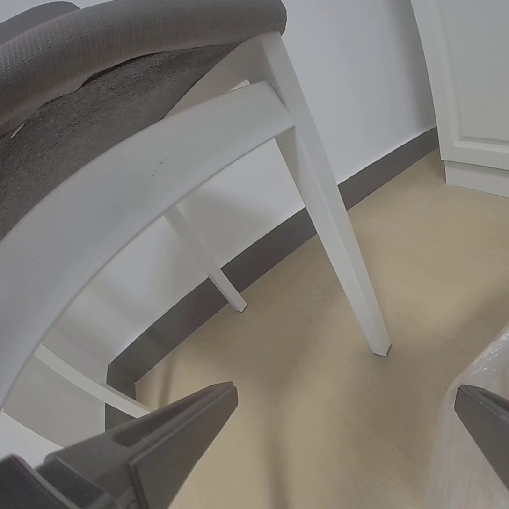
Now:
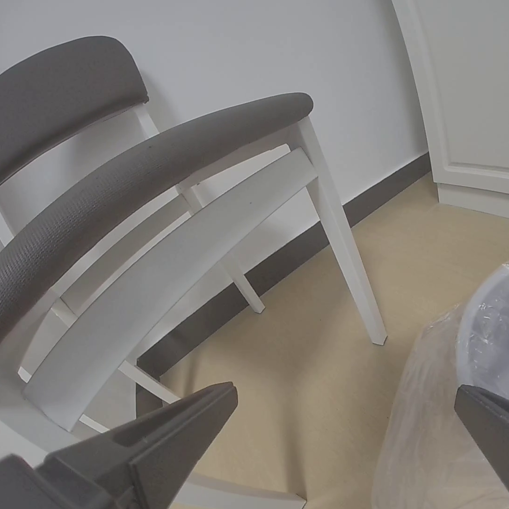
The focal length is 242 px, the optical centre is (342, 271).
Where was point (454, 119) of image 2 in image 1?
[468, 86]
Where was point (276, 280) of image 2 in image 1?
[259, 273]
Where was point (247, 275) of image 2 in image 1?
[224, 269]
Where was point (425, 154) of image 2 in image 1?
[432, 129]
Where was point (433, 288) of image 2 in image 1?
[445, 284]
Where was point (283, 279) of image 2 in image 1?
[268, 270]
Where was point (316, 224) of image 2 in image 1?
[302, 210]
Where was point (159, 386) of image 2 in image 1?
[130, 402]
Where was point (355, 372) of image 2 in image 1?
[352, 389]
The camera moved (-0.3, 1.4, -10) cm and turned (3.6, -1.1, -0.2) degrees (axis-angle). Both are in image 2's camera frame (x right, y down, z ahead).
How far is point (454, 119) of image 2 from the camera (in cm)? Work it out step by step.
In image 1: (468, 86)
Lens distortion: too large to triangulate
Depth ≈ 56.1 cm
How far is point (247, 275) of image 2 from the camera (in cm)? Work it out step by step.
In image 1: (224, 269)
Lens distortion: too large to triangulate
Depth ≈ 67.9 cm
